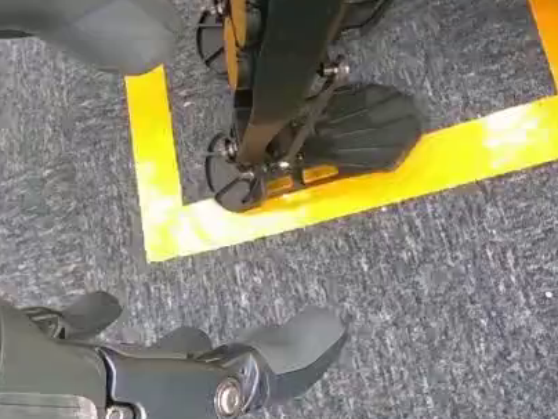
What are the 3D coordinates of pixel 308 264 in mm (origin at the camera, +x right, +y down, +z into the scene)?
(30, 60, 678)

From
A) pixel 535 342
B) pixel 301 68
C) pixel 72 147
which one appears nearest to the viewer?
pixel 301 68

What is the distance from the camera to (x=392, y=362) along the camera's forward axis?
63.2 centimetres

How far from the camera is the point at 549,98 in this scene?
622 mm

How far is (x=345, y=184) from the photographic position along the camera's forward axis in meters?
0.677

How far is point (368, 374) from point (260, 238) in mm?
185

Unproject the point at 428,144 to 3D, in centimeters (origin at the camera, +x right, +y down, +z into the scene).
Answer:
(15.3, -6.9, 65.4)

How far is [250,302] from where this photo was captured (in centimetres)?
69.4

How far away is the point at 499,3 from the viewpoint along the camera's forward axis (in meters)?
0.653

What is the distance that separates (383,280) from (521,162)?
0.176 m

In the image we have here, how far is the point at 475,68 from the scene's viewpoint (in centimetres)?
65.0

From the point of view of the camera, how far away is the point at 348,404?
0.640 m

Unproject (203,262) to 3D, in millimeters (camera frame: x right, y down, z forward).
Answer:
(-93, 63, 723)

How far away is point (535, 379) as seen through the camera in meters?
0.587

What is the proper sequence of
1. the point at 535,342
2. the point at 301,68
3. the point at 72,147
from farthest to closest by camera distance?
the point at 72,147, the point at 535,342, the point at 301,68

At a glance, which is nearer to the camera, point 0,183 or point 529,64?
point 529,64

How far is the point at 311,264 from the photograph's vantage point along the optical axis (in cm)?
67.7

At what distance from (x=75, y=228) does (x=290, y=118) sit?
0.414 meters

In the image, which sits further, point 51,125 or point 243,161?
point 51,125

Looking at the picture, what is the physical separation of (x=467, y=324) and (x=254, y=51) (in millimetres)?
361

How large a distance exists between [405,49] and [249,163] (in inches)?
8.49

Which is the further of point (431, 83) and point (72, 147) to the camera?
point (72, 147)

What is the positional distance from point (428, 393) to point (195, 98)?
0.435 metres
